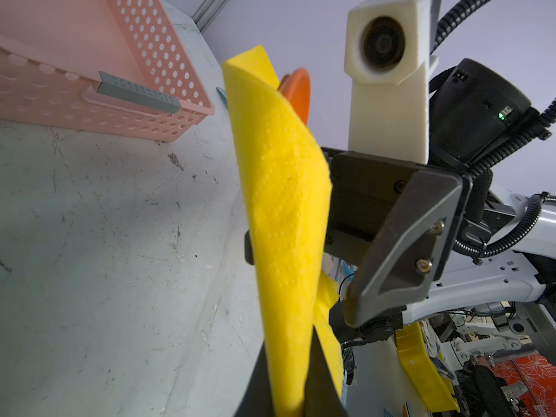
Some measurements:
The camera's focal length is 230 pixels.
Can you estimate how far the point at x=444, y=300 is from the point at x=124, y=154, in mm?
The distance is about 472 millimeters.

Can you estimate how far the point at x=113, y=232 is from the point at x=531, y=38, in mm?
The distance is about 805 millimeters.

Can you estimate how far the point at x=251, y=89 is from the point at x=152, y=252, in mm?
The distance is about 239 millimeters.

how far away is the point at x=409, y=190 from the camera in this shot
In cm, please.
Close to 10.9 centimeters.

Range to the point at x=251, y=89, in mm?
Maybe 66 millimeters.

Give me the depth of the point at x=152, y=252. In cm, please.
Maybe 25.7 centimeters.

